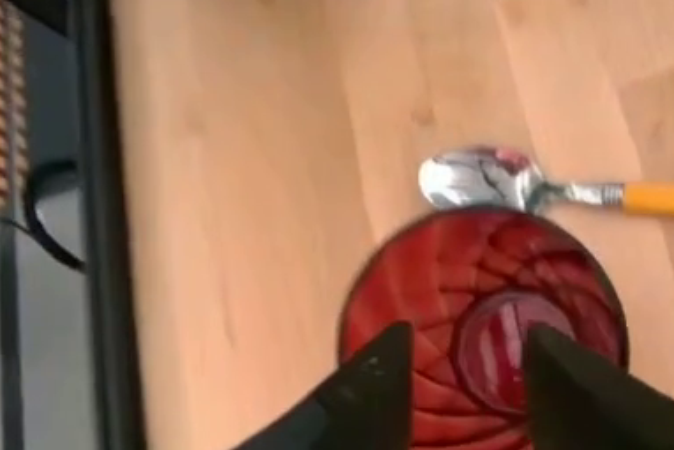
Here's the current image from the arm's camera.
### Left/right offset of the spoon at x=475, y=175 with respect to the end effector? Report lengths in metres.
Right 0.016 m.

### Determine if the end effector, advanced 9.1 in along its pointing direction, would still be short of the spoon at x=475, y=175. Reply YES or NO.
NO.

